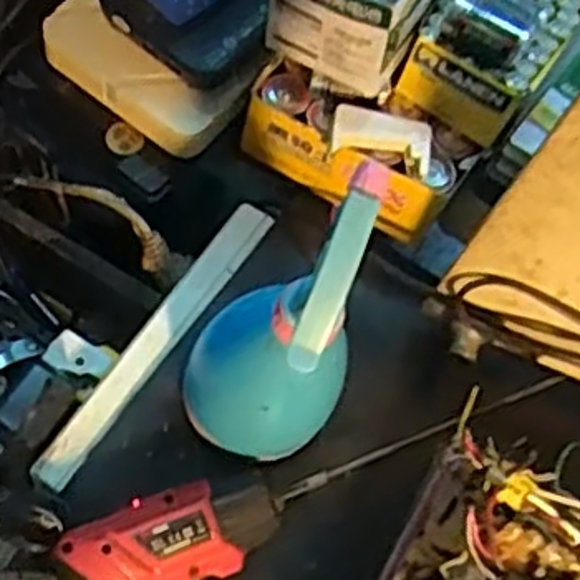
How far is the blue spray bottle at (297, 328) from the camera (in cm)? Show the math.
Edge pixels: (389, 178), (181, 390)
Real span ≈ 14.8 cm
Apparent span = √((389 - 181)² + (390 - 178)²) = 297 px
Focal length ≈ 940 px
Distance = focal length · real span / apparent span = 940 · 14.8 / 297 = 46.8 cm
